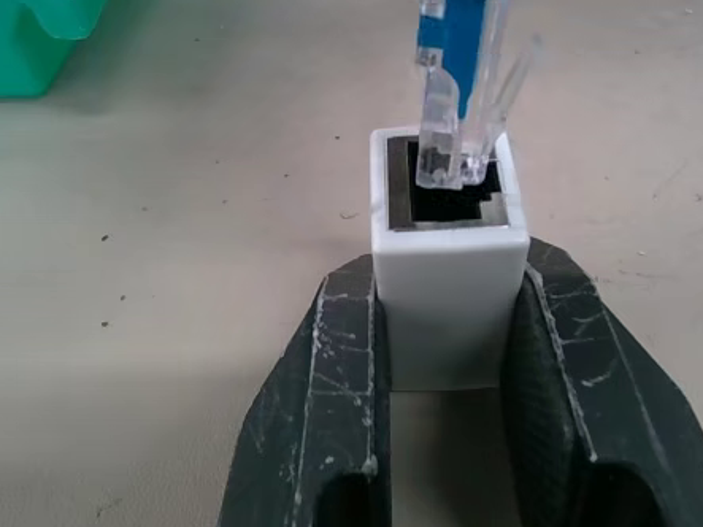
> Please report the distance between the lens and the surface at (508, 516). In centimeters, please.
7.9
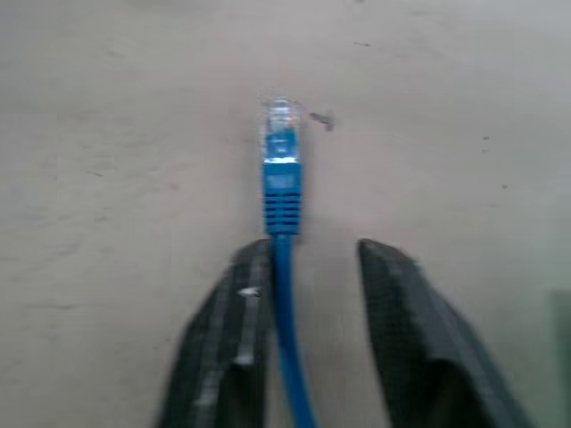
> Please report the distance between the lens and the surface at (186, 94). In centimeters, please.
11.3
